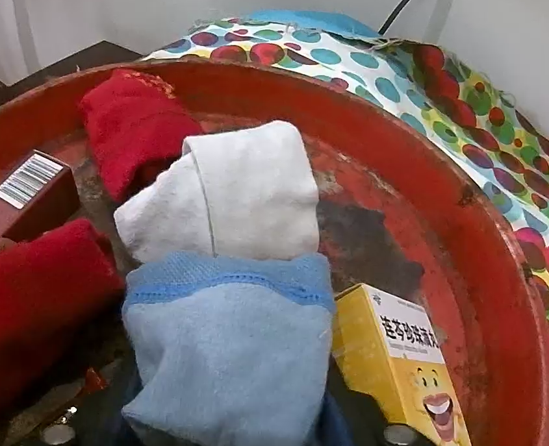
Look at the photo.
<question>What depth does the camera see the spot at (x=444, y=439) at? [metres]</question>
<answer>0.109 metres, roughly.</answer>
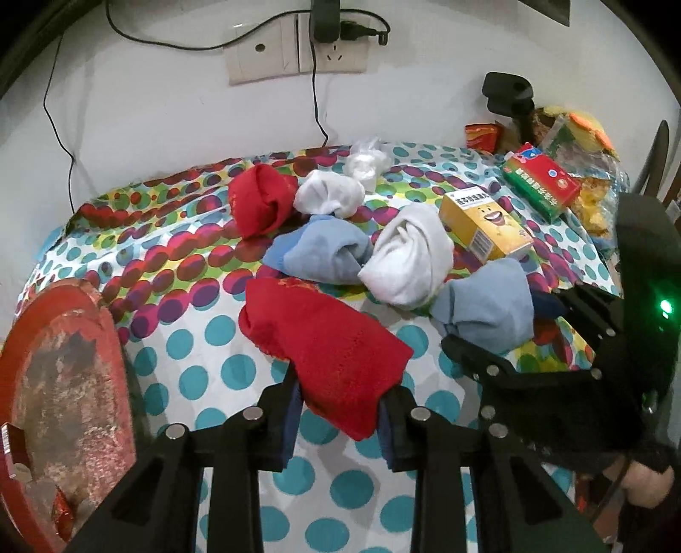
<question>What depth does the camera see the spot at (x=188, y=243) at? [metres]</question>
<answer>0.223 metres, roughly.</answer>
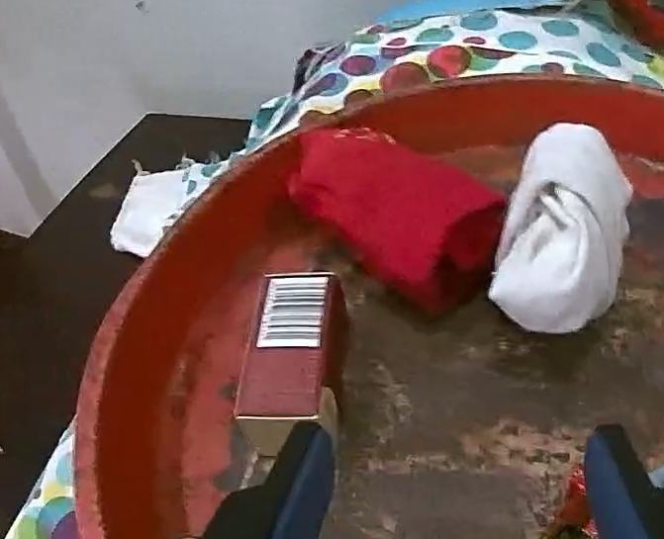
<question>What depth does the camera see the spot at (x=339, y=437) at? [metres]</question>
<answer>0.210 metres, roughly.</answer>
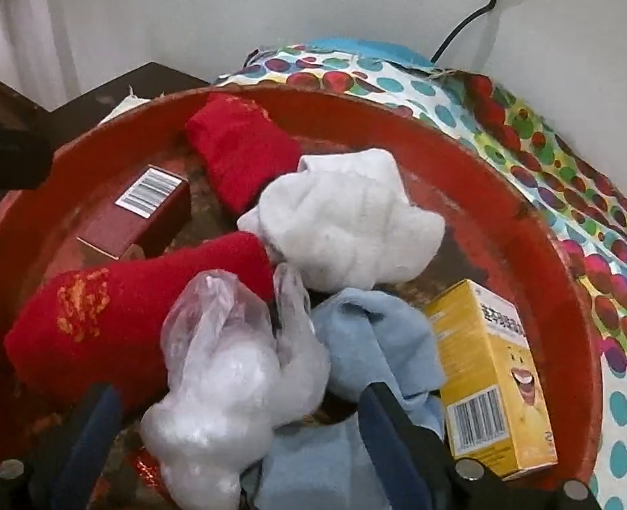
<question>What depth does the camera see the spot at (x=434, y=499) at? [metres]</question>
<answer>0.066 metres, roughly.</answer>
